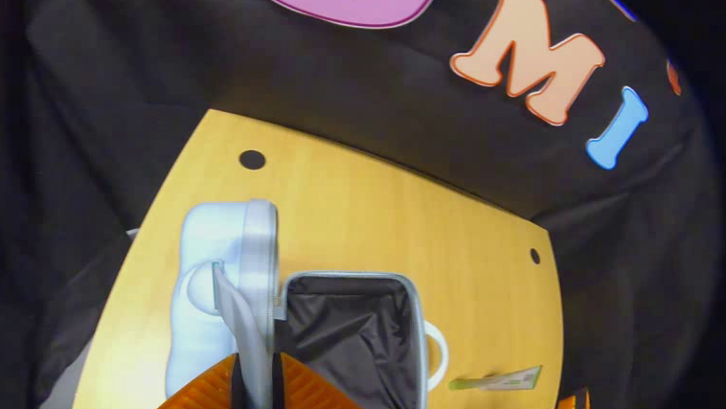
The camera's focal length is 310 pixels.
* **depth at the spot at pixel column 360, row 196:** 33.2 centimeters
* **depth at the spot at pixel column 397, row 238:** 32.5 centimeters
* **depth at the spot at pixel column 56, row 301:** 33.8 centimeters
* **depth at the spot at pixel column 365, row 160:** 37.0 centimeters
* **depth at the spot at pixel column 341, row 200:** 31.4 centimeters
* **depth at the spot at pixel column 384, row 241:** 31.3 centimeters
